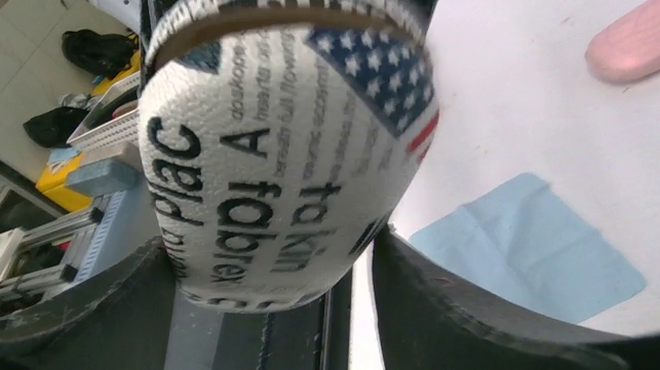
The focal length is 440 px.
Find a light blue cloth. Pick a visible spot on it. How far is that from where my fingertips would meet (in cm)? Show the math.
Where the fingertips would meet: pixel (277, 237), depth ≈ 14.9 cm
Light blue cloth: pixel (514, 241), depth ≈ 38.1 cm
Ahead = object depth − fingertip depth = 38.1 − 14.9 = 23.2 cm
Right of the fingertips ≈ 20.3 cm
Down from the fingertips ≈ 3.2 cm
Straight-line distance = √(ahead² + right² + down²) = √(23.2² + 20.3² + 3.2²) = 31.0 cm
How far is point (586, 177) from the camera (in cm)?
37.9
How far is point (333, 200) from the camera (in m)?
0.091
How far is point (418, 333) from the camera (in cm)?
9.6
